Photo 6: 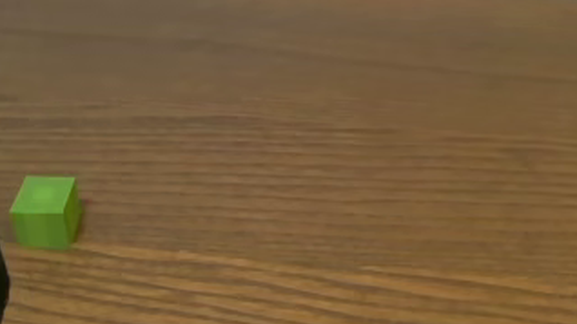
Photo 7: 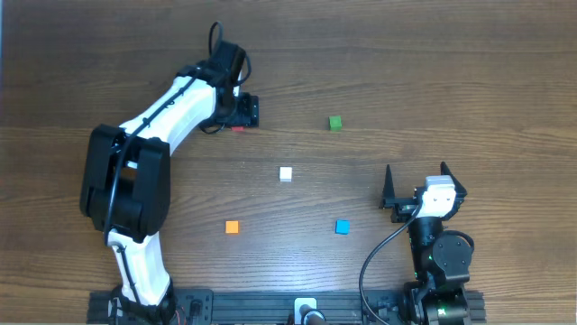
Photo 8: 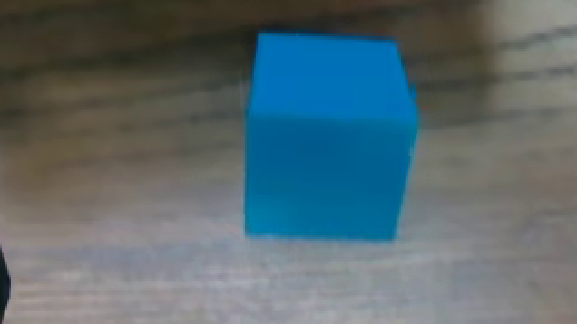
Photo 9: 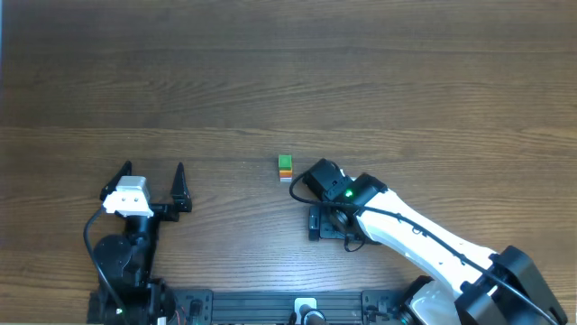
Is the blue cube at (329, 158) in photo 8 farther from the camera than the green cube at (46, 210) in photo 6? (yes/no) No
